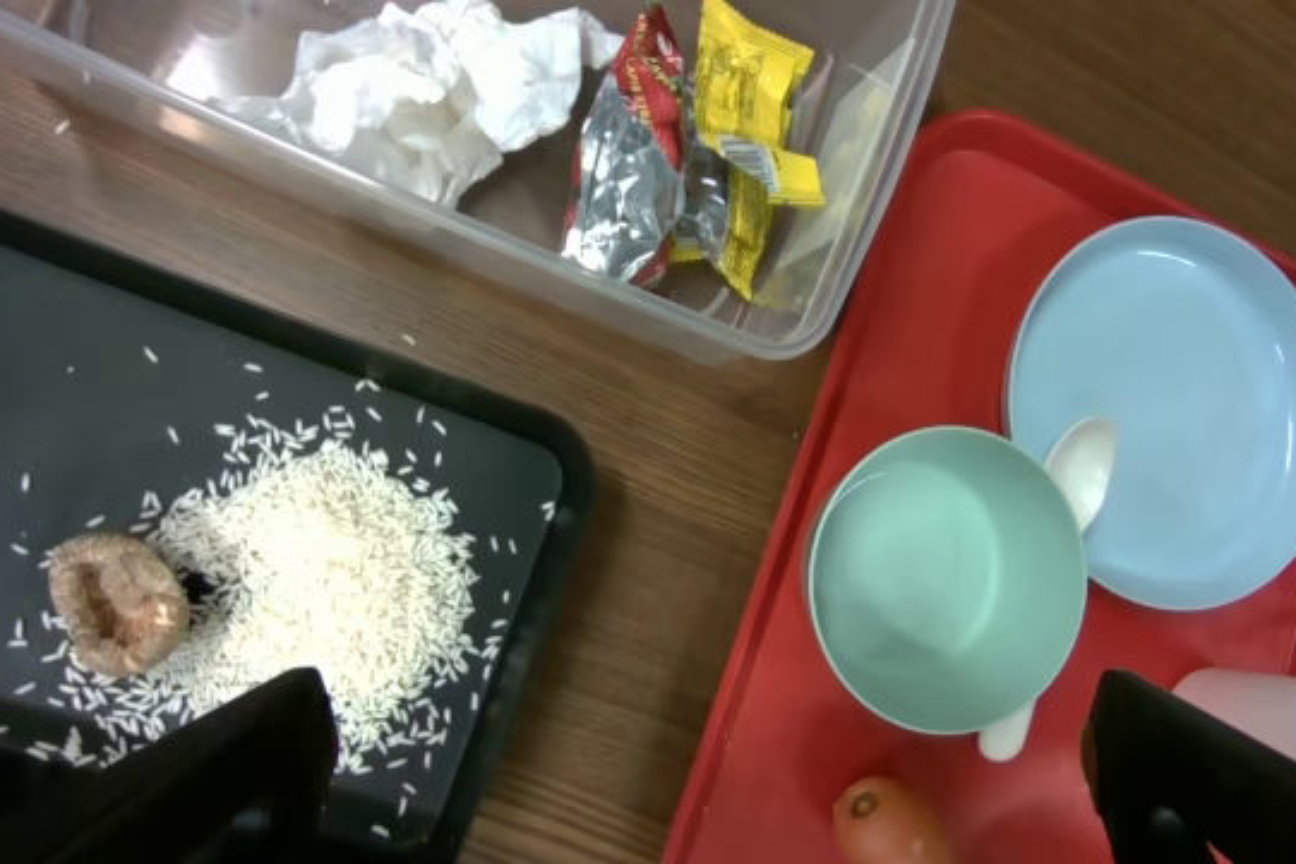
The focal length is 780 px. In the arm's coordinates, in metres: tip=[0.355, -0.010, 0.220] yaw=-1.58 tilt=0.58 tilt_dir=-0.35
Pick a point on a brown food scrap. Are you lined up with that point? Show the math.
Brown food scrap: at (121, 598)
Going straight down, the gripper lands at: (591, 562)
Gap right in the picture ≈ -0.161 m
Gap up in the picture ≈ -0.010 m
Picture right, in the arm's axes = (cos(yaw), sin(yaw)) = (cos(-1.58), sin(-1.58)) = (-0.009, -1.000)
Picture up, in the arm's axes = (-sin(yaw), cos(yaw)) = (1.000, -0.009)
Move = gap right × picture right + gap up × picture up = -0.161 × (-0.009, -1.000) + (-0.010) × (1.000, -0.009) = (-0.009, 0.161) m
Target = tip + move = (0.355, -0.010) + (-0.009, 0.161) = (0.346, 0.151) m
Length of the move = √((-0.009)² + 0.161²) = 0.161 m
Lined up (within 0.02 m)? 0.161 ≥ 0.02, so no
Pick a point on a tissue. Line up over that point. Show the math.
Tissue: at (435, 87)
Going straight down, the gripper lands at: (591, 562)
Gap right in the picture ≈ -0.062 m
Gap up in the picture ≈ 0.164 m
Picture right, in the arm's axes = (cos(yaw), sin(yaw)) = (cos(-1.58), sin(-1.58)) = (-0.009, -1.000)
Picture up, in the arm's axes = (-sin(yaw), cos(yaw)) = (1.000, -0.009)
Move = gap right × picture right + gap up × picture up = -0.062 × (-0.009, -1.000) + 0.164 × (1.000, -0.009) = (0.165, 0.061) m
Target = tip + move = (0.355, -0.010) + (0.165, 0.061) = (0.520, 0.051) m
Length of the move = √(0.165² + 0.061²) = 0.176 m
Lined up already (within 0.02 m)? 0.176 ≥ 0.02, so no
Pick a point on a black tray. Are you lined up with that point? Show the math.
Black tray: at (61, 303)
Going straight down, the gripper lands at: (591, 562)
Gap right in the picture ≈ -0.197 m
Gap up in the picture ≈ 0.095 m
Picture right, in the arm's axes = (cos(yaw), sin(yaw)) = (cos(-1.58), sin(-1.58)) = (-0.009, -1.000)
Picture up, in the arm's axes = (-sin(yaw), cos(yaw)) = (1.000, -0.009)
Move = gap right × picture right + gap up × picture up = -0.197 × (-0.009, -1.000) + 0.095 × (1.000, -0.009) = (0.097, 0.196) m
Target = tip + move = (0.355, -0.010) + (0.097, 0.196) = (0.452, 0.186) m
Length of the move = √(0.097² + 0.196²) = 0.219 m
Lined up (within 0.02 m)? 0.219 ≥ 0.02, so no
